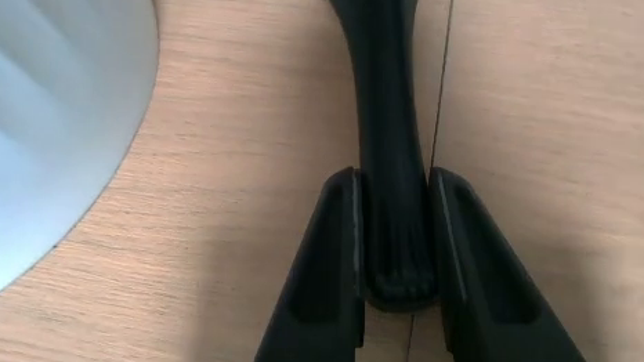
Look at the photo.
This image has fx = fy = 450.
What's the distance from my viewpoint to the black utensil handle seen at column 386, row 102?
12.7 centimetres
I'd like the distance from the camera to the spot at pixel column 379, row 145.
12.1 centimetres
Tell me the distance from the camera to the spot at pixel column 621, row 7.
13.9 centimetres
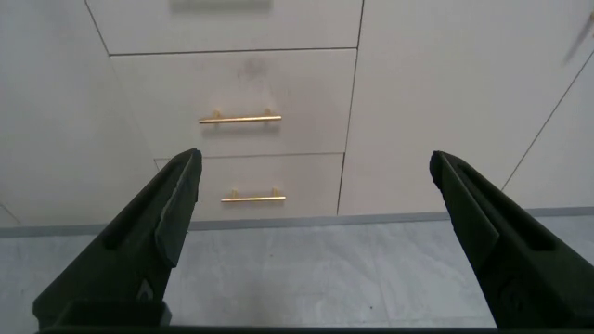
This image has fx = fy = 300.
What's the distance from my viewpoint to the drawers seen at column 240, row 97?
54.4 centimetres
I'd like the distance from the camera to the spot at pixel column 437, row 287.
68.1 centimetres
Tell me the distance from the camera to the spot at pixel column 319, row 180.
70.2 centimetres
